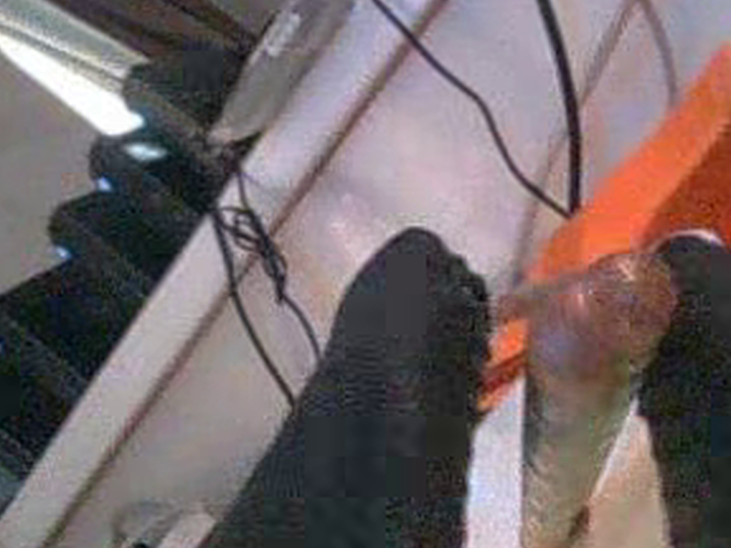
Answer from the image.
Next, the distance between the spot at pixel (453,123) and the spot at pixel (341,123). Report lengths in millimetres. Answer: The distance is about 69 millimetres.
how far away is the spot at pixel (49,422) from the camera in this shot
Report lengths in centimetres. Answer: Maybe 82 centimetres.
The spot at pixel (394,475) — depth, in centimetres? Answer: About 7 centimetres.
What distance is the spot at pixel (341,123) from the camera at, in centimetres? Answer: It's 62 centimetres away.
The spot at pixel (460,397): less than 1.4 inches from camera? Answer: No
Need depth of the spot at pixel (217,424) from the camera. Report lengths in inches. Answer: I'd estimate 29 inches.
